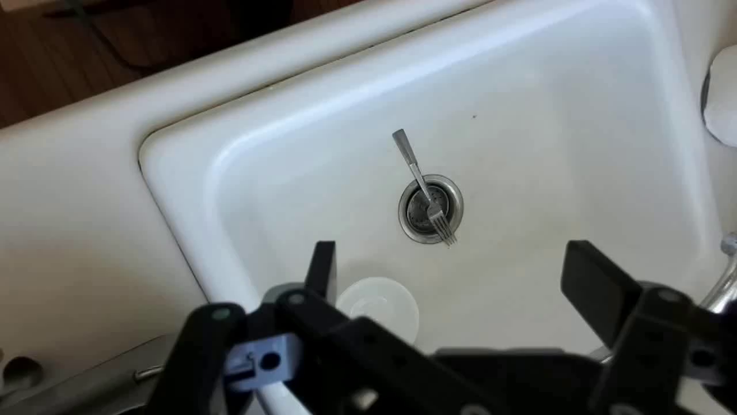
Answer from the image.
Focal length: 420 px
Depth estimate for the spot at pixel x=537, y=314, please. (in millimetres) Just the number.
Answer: 725
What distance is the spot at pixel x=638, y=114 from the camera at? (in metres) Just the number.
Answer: 0.58
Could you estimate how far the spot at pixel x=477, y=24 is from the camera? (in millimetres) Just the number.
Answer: 458
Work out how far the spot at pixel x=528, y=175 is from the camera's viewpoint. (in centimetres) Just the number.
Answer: 71
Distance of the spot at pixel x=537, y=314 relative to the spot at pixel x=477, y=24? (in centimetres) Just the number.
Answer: 49
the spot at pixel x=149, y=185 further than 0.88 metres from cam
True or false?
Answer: false
